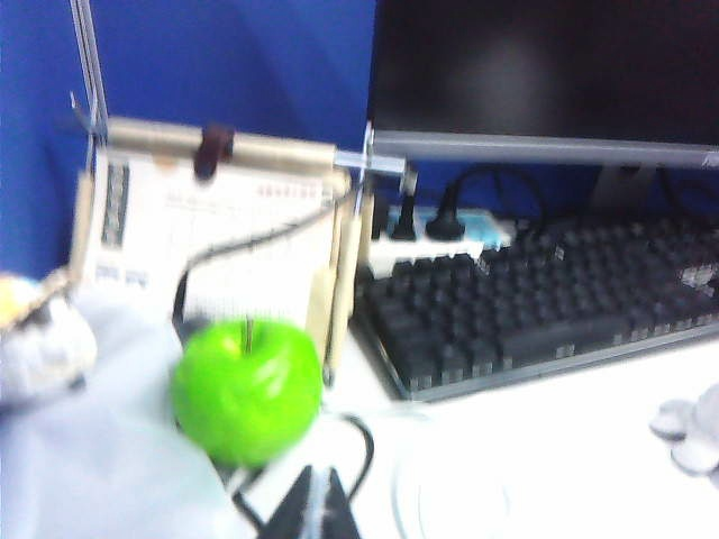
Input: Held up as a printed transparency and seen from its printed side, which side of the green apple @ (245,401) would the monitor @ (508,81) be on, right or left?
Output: Right
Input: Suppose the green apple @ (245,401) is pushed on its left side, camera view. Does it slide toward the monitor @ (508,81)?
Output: Yes
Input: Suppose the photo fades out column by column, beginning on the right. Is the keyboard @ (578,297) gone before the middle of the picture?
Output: Yes
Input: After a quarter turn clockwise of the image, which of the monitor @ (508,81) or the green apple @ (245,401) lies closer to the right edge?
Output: The monitor
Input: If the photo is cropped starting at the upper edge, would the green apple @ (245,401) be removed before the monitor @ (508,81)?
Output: No
